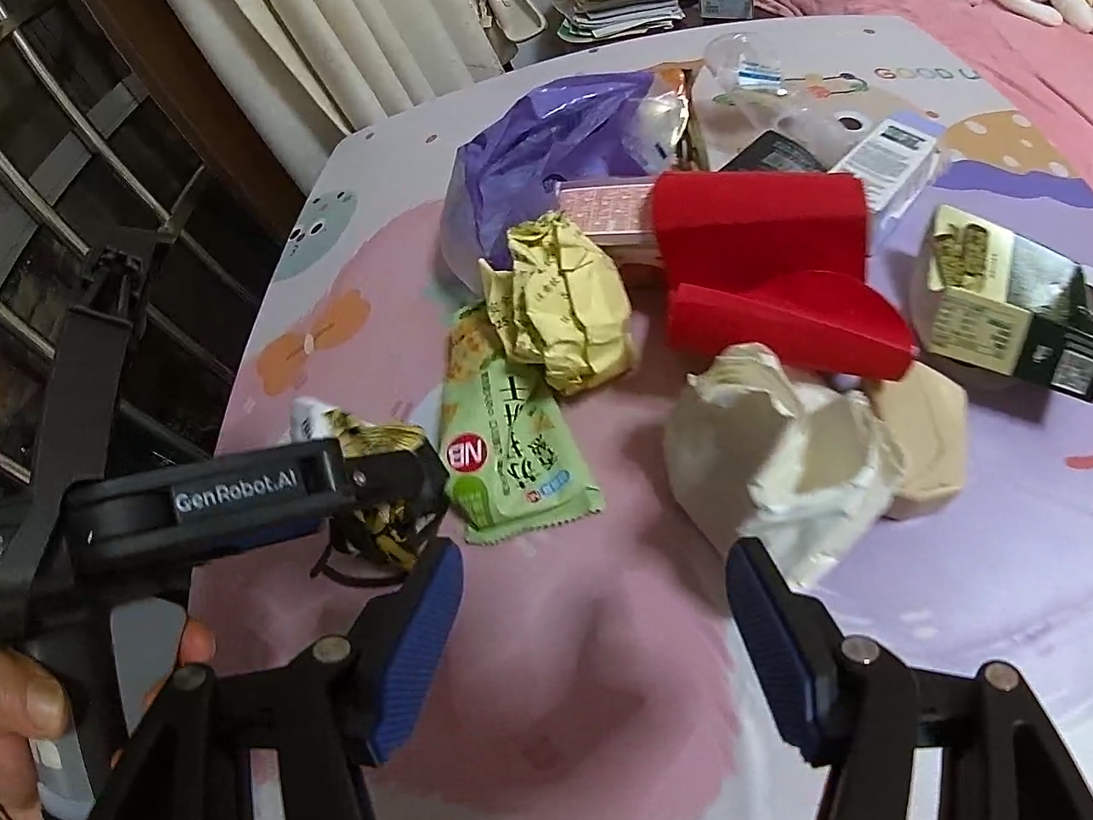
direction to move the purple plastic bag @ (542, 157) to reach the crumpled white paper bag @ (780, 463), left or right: right
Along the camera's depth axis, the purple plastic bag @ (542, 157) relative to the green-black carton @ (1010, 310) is farther.
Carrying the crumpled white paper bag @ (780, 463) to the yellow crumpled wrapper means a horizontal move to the left in the frame.
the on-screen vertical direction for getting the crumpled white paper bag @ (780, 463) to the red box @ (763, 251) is up
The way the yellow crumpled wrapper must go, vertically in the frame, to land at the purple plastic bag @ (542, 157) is up.
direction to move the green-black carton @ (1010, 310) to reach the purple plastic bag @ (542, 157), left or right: left
